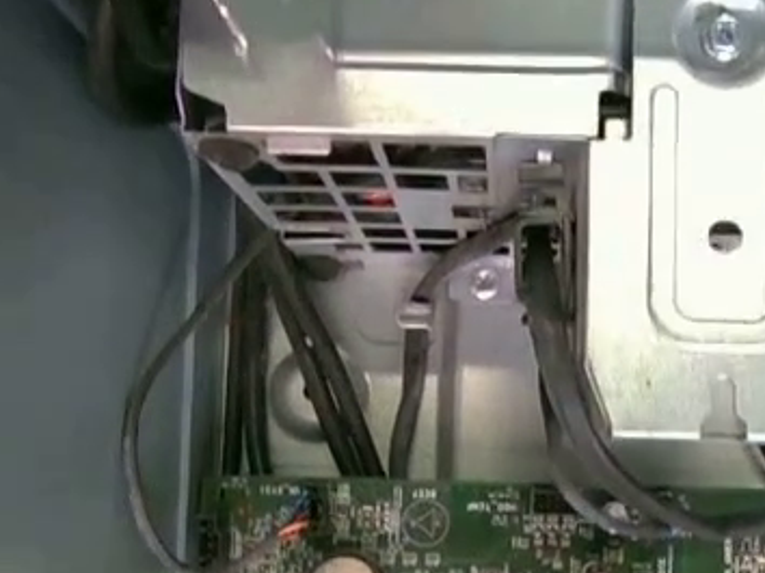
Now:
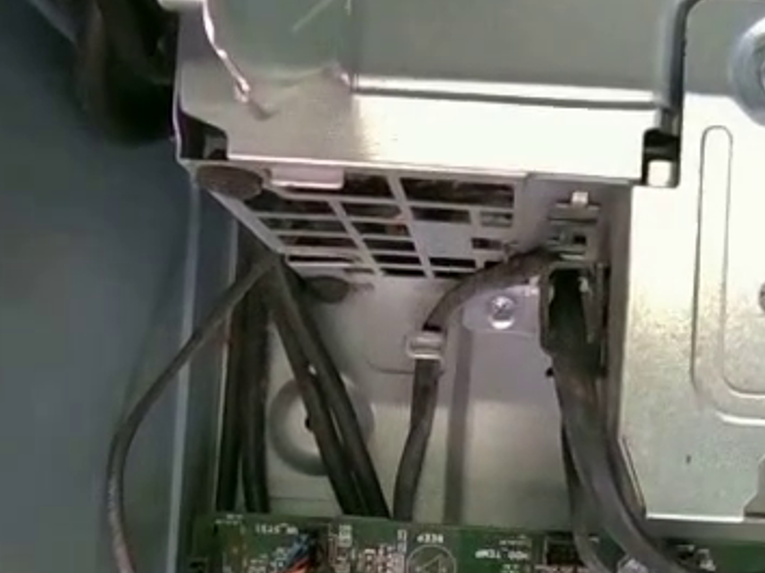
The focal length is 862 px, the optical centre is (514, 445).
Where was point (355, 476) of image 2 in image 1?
[352, 441]
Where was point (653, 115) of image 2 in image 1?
[607, 78]
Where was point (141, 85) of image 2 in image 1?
[147, 74]
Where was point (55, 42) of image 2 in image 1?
[68, 31]
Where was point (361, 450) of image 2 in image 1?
[357, 416]
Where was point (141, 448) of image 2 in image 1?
[152, 411]
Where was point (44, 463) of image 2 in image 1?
[67, 413]
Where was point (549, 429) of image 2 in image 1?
[532, 389]
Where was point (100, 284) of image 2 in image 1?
[112, 254]
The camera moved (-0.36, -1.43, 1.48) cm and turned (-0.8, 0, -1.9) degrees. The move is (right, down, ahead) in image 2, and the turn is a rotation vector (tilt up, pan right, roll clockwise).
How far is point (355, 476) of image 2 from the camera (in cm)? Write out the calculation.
Same point in image 1: (352, 441)
Lens distortion: small
Without the rotation = (352, 441) rotated by (0.8, 0, 1.9) degrees = (352, 424)
Disparity in y = 424 - 476 = -52 px
Pixels from centre = 424 - 445 = -21 px
Depth = (focal length * move down - pixels from centre * move ahead) / disparity = (862 * (-1.43) - (-21) * 1.48) / (-52) = (-1232.66 - (-31.08)) / (-52) = -1201.58 / (-52) = 23.1 cm
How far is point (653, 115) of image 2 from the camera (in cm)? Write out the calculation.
Same point in image 1: (607, 78)
Lens distortion: small
Without the rotation = (607, 78) rotated by (0.8, 0, 1.9) degrees = (620, 67)
Disparity in y = 67 - 115 = -48 px
Pixels from centre = 67 - 445 = -378 px
Depth = (focal length * move down - pixels from centre * move ahead) / disparity = (862 * (-1.43) - (-378) * 1.48) / (-48) = (-1232.66 - (-559.44)) / (-48) = -673.22 / (-48) = 14.0 cm
